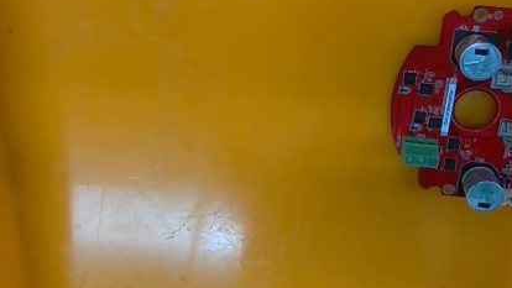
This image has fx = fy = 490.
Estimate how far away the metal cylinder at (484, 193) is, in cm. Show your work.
Real span ≈ 2.1 cm
Opposite edges: (471, 168), (493, 211)
Span in pixels = √((493 - 471)² + (211 - 168)²) = 48 px
Distance = focal length · real span / span in pixels = 490 · 2.1 / 48 = 21.4 cm
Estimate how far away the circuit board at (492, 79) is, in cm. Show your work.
Real span ≈ 8.9 cm
Opposite edges: (492, 8), (492, 208)
Span in pixels = 208 - 8 = 200 px
Distance = focal length · real span / span in pixels = 490 · 8.9 / 200 = 21.8 cm
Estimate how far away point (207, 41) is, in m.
0.213
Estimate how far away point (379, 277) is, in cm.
26.2
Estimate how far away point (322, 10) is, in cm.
20.8
